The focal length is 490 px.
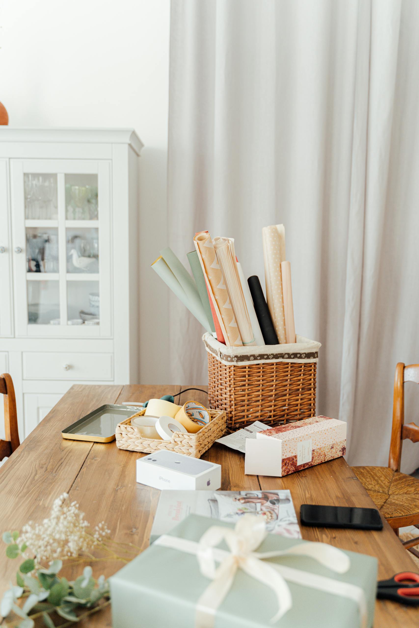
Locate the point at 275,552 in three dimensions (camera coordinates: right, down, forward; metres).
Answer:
(0.07, 0.24, 0.50)

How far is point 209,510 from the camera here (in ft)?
2.42

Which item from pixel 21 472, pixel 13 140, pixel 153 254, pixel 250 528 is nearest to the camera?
pixel 250 528

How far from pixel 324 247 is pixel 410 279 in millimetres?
462

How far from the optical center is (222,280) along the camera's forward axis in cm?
116

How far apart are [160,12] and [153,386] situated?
1900 mm

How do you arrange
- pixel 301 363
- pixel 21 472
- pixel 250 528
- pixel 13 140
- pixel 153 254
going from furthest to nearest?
pixel 153 254
pixel 13 140
pixel 301 363
pixel 21 472
pixel 250 528

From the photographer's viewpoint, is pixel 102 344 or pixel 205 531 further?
pixel 102 344

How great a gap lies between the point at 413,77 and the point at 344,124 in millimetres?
415

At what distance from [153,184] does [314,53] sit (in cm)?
97

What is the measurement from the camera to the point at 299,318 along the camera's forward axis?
2.41m

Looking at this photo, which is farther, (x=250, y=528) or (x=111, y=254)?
(x=111, y=254)

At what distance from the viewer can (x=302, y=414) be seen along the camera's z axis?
121 centimetres

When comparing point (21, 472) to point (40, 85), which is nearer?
point (21, 472)

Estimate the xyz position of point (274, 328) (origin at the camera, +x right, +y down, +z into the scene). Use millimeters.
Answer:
(165, 38, 1257)

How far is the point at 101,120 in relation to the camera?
2486 mm

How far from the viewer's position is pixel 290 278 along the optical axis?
121 centimetres

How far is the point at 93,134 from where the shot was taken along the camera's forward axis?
2.08m

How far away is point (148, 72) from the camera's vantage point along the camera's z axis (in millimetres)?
2455

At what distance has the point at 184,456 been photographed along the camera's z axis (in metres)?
0.91

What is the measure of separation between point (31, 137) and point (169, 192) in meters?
0.64

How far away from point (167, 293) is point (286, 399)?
4.64ft

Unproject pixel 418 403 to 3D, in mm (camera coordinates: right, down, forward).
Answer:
(1053, 450, 2486)
